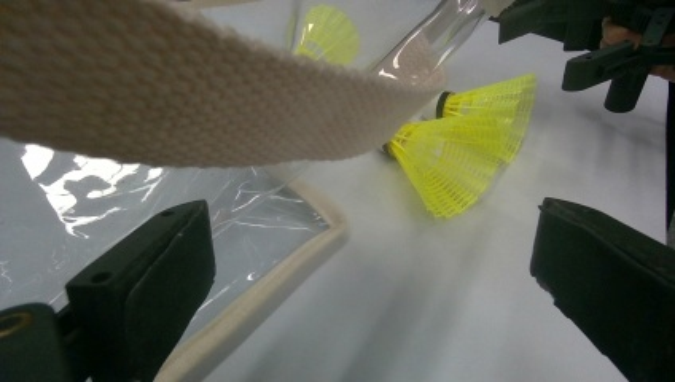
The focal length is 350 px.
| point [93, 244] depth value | 6.5 inches |
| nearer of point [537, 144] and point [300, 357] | Point [300, 357] |
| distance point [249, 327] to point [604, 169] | 11.7 inches |
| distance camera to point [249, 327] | 5.7 inches |
